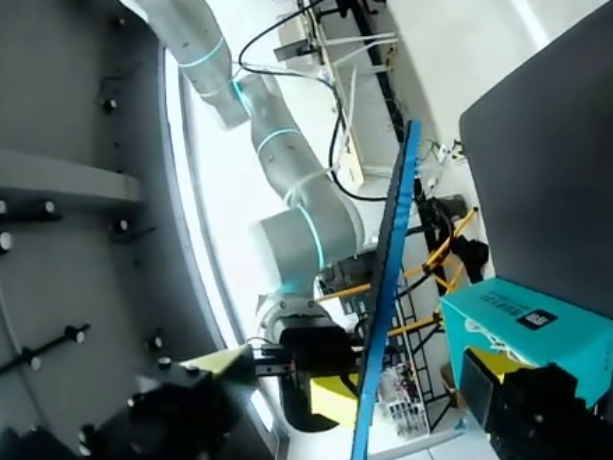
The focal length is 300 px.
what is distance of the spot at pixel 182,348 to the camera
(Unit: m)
3.18 metres.
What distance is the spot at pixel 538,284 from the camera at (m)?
0.43 metres.
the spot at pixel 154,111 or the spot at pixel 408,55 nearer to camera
The spot at pixel 408,55.
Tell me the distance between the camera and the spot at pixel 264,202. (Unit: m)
3.27 metres.
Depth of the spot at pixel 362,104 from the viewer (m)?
3.18 metres.
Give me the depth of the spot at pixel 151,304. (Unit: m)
3.17 metres.
